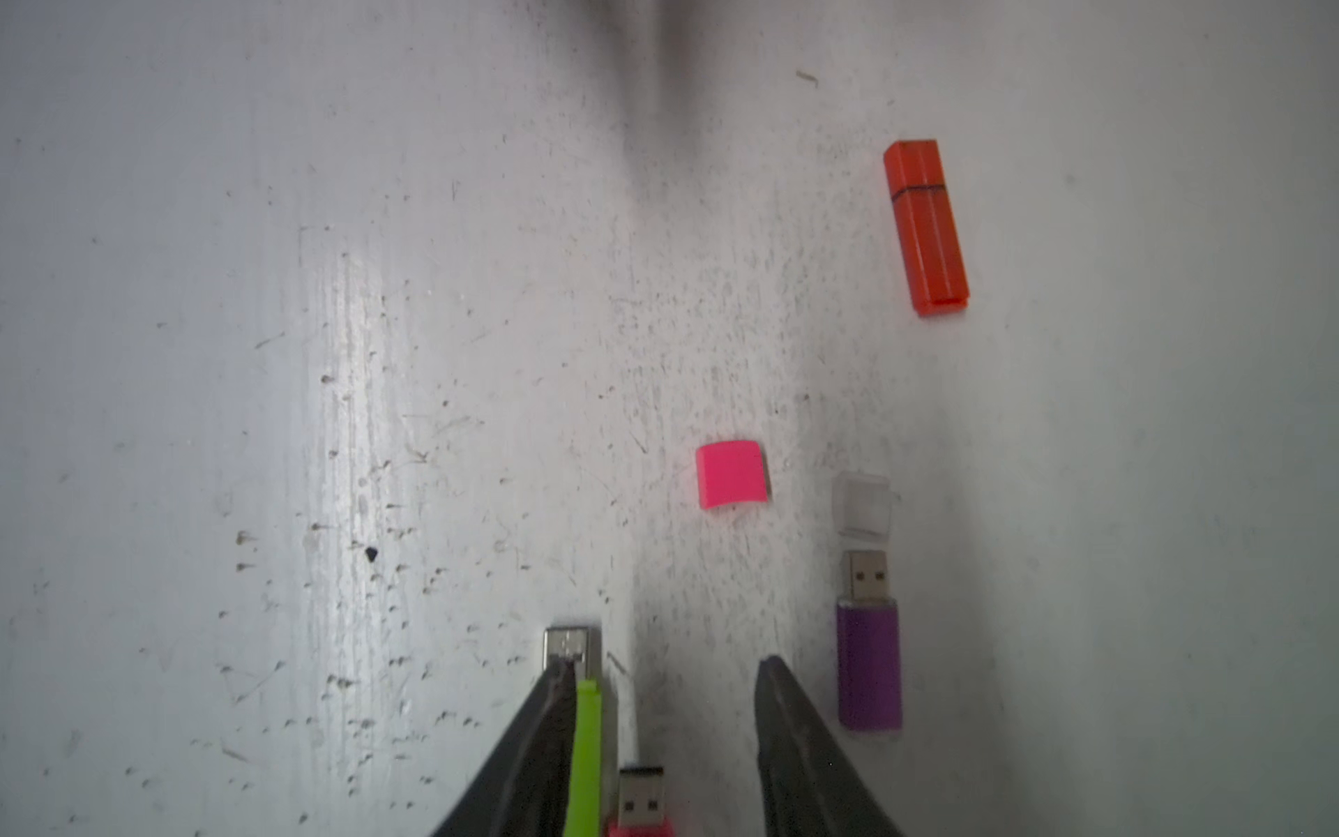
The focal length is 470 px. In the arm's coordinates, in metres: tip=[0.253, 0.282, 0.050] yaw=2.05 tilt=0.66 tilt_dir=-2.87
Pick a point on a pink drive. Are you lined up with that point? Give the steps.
Pink drive: pixel (639, 797)
Spot straight below the gripper: (646, 634)
Error right in the image ≈ -0.002 m
Error up in the image ≈ -0.037 m
Image right, in the arm's axes = (cos(yaw), sin(yaw)) = (cos(2.05), sin(2.05)) = (-0.461, 0.887)
Image up, in the arm's axes = (-sin(yaw), cos(yaw)) = (-0.887, -0.461)
Move = error right × image right + error up × image up = -0.002 × (-0.461, 0.887) + (-0.037) × (-0.887, -0.461) = (0.034, 0.015) m
Target = tip + move = (0.253, 0.282) + (0.034, 0.015) = (0.287, 0.297) m
Length of the move = √(0.034² + 0.015²) = 0.037 m
Lined up (within 0.02 m)? 0.037 ≥ 0.02, so no
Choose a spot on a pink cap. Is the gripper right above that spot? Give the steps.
Pink cap: pixel (731, 473)
Spot straight below the gripper: (646, 634)
Error right in the image ≈ 0.023 m
Error up in the image ≈ 0.041 m
Image right, in the arm's axes = (cos(yaw), sin(yaw)) = (cos(2.05), sin(2.05)) = (-0.461, 0.887)
Image up, in the arm's axes = (-sin(yaw), cos(yaw)) = (-0.887, -0.461)
Move = error right × image right + error up × image up = 0.023 × (-0.461, 0.887) + 0.041 × (-0.887, -0.461) = (-0.047, 0.001) m
Target = tip + move = (0.253, 0.282) + (-0.047, 0.001) = (0.206, 0.283) m
Length of the move = √((-0.047)² + 0.001²) = 0.047 m
Lined up (within 0.02 m)? 0.047 ≥ 0.02, so no
